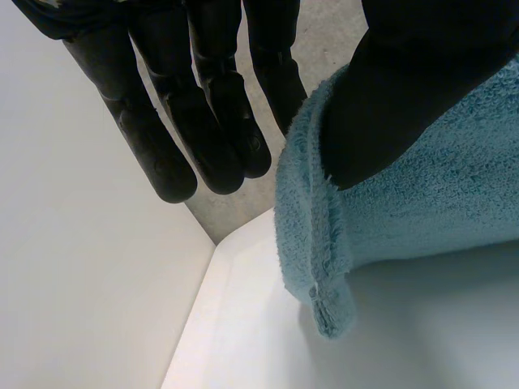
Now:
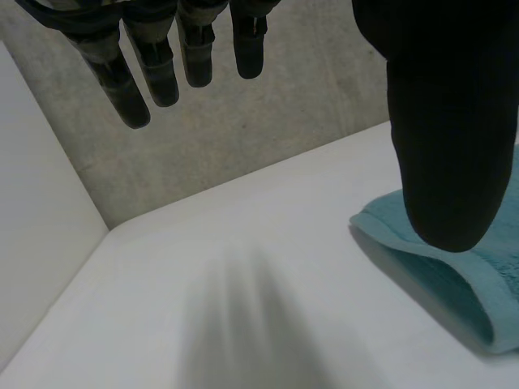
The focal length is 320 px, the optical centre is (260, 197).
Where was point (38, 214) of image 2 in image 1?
[156, 237]
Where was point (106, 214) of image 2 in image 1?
[211, 230]
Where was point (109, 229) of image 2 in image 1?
[215, 244]
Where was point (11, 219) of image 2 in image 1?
[137, 244]
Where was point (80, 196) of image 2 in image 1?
[186, 216]
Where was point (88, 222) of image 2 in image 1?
[197, 239]
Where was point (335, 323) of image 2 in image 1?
out of view
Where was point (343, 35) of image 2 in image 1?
out of view
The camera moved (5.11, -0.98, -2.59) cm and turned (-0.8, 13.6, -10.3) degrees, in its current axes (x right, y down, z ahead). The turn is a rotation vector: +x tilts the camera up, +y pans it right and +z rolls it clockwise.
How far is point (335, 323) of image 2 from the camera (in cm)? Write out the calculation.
Same point in image 1: out of view, so can't triangulate
Depth ≈ 24.7 cm
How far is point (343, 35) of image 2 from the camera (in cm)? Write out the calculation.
Same point in image 1: out of view, so can't triangulate
Depth ≈ 65.2 cm
